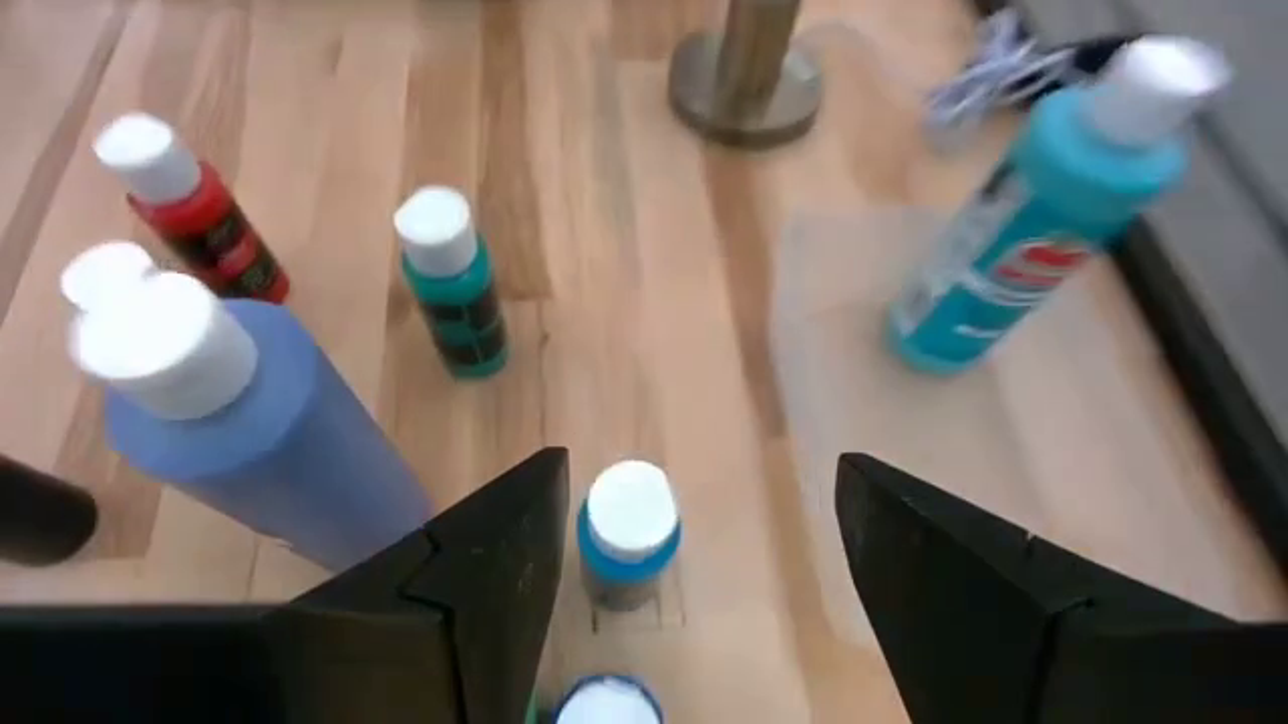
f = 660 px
**Swinging the camera right or left: which one points it more at the blue bottle at (1093, 161)?**
right

**If this image were shown on a transparent display and viewed from its back, is the blue bottle at (1093, 161) to the right or left of the teal bottle at (445, 250)?**
left

